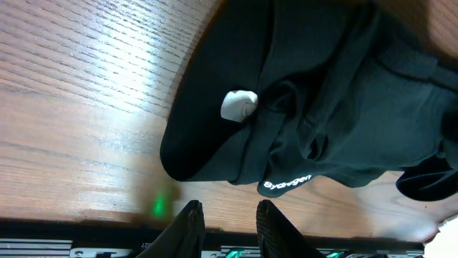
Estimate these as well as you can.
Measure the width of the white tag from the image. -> 2.4 cm
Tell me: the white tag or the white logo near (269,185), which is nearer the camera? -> The white tag
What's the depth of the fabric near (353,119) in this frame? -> 17.0 cm
